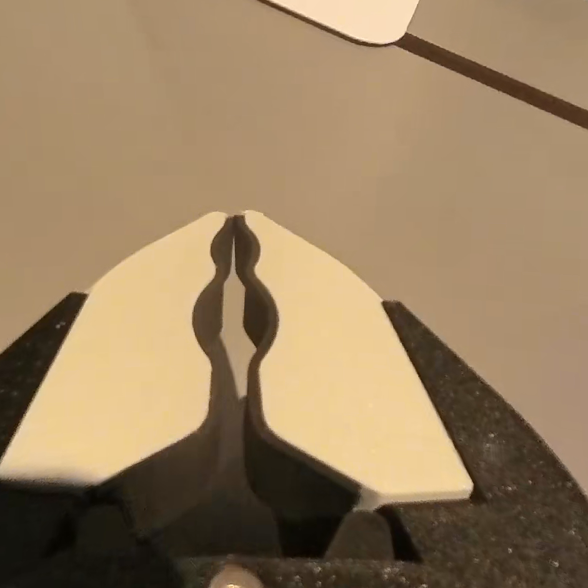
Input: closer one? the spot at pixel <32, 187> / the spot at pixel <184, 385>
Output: spot at pixel <184, 385>
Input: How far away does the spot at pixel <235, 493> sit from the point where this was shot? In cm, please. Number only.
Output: 16.0
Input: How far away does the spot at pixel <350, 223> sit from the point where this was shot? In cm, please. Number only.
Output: 22.7
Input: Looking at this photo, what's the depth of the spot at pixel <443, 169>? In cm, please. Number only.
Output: 26.2
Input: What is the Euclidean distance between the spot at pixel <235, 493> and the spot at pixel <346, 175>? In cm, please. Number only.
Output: 14.9
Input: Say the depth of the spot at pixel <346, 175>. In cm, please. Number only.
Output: 24.0
